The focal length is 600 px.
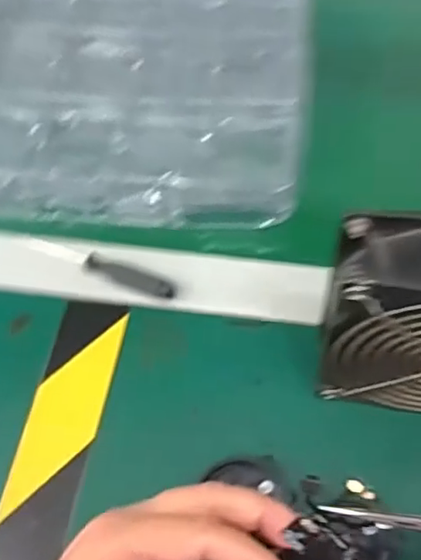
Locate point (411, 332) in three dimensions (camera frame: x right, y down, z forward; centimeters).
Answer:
(8.8, 2.4, 25.5)

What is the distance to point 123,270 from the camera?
1.240 ft

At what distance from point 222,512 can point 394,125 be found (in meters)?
0.53

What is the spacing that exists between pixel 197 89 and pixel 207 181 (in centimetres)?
8.6

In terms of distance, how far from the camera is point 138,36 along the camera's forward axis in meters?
0.50

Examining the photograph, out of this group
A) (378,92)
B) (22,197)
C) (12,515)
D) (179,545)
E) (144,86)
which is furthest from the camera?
(378,92)

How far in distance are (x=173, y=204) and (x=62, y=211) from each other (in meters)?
0.08

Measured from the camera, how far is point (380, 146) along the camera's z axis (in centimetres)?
65.8

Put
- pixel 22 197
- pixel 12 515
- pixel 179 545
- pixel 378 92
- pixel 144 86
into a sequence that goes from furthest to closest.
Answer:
1. pixel 378 92
2. pixel 144 86
3. pixel 22 197
4. pixel 12 515
5. pixel 179 545

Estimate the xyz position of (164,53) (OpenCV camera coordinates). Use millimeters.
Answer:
(-33, -170, 485)

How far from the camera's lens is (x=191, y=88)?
46.0 centimetres

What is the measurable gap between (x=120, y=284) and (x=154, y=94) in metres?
0.16

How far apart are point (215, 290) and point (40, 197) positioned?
0.14 metres

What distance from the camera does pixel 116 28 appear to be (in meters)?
0.51

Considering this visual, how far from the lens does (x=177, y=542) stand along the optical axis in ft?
0.70

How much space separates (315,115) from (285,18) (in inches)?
7.53

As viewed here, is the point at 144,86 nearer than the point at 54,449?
No

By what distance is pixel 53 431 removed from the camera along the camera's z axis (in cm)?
33.1

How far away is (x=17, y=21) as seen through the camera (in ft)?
1.72

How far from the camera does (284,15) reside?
1.622ft

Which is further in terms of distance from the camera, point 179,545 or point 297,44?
point 297,44

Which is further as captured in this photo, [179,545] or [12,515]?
[12,515]

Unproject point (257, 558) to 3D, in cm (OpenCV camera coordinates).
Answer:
(1.8, 10.7, 21.8)
